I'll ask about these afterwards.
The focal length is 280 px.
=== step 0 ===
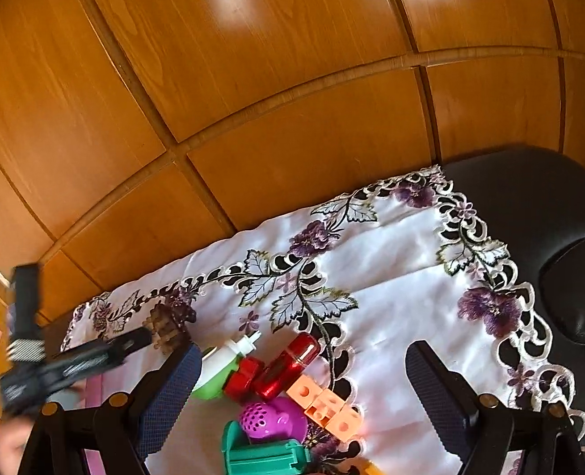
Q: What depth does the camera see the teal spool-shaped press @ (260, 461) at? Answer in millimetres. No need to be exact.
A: 144 millimeters
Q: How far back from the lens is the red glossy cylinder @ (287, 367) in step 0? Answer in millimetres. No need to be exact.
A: 213 millimeters
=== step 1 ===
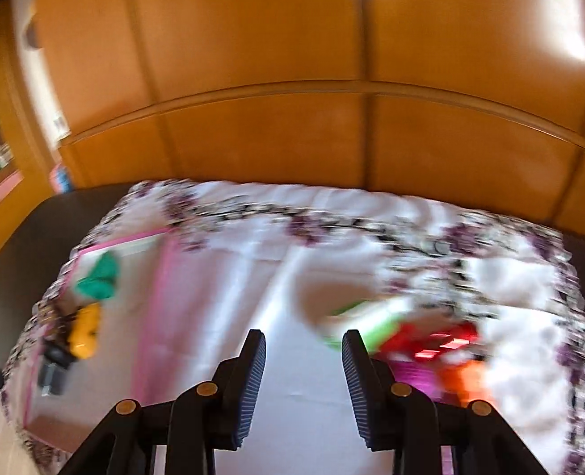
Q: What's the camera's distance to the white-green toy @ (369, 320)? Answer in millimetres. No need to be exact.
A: 210 millimeters
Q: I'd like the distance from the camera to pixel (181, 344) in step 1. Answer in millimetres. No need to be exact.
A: 253 millimeters
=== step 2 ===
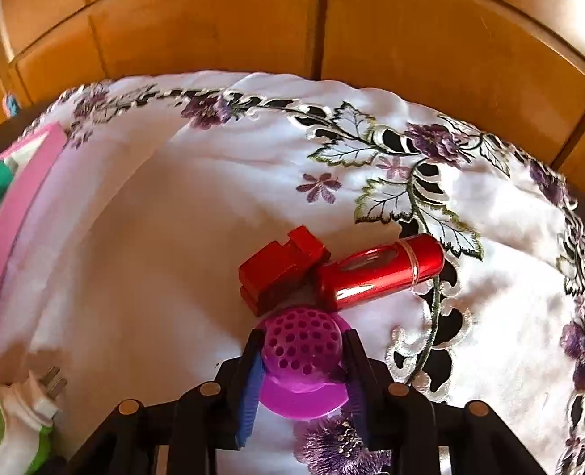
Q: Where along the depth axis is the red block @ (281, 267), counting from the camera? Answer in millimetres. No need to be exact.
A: 116 millimeters
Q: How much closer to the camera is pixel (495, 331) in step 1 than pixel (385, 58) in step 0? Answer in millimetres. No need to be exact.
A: 101 millimeters
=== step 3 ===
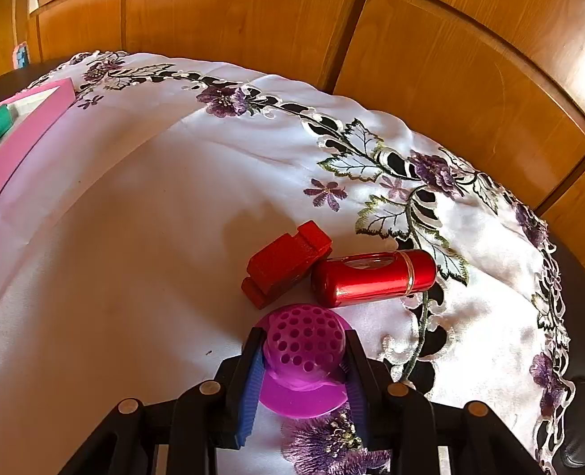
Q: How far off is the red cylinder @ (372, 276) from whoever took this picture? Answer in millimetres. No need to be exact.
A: 129 millimeters
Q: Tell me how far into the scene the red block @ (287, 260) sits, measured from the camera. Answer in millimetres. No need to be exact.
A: 117 millimeters
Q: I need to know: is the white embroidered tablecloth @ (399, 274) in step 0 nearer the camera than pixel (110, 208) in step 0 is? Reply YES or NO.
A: YES
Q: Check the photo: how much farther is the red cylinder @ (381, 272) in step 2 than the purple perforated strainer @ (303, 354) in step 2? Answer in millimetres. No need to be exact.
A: 34 millimeters
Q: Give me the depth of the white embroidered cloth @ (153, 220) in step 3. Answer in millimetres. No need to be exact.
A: 146 millimeters
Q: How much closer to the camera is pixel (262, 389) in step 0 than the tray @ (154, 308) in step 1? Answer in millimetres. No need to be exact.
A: 79 millimeters
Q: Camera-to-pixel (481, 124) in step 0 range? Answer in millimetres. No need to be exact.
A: 368 millimeters
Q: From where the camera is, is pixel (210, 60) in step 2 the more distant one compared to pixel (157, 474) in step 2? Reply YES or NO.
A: YES
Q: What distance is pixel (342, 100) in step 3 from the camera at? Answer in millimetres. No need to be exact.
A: 281 millimeters
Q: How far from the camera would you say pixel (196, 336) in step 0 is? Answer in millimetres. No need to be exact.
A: 307 millimeters
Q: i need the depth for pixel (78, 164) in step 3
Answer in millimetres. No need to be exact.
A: 157 millimeters
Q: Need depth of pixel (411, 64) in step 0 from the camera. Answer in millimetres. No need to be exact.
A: 322 millimeters
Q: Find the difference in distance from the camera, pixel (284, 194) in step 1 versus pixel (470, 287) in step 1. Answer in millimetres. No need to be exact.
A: 157 millimeters
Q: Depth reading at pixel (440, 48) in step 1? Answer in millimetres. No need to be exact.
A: 264 millimeters
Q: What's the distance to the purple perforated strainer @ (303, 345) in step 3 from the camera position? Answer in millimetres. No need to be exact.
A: 93 millimeters
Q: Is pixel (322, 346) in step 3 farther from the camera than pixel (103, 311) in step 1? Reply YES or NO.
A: NO
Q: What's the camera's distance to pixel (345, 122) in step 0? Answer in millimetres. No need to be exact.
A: 380 millimeters
